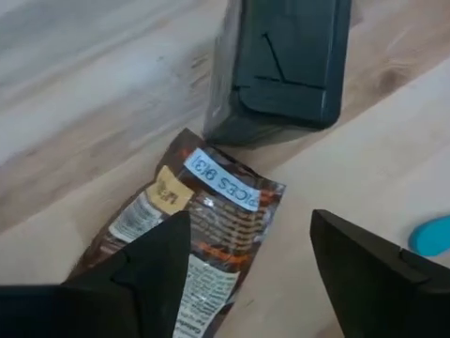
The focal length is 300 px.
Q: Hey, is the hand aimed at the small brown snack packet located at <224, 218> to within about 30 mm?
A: yep
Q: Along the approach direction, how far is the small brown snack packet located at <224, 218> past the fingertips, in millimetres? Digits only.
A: 17
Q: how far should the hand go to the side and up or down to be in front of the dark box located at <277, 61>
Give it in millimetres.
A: right by 2, then up by 55
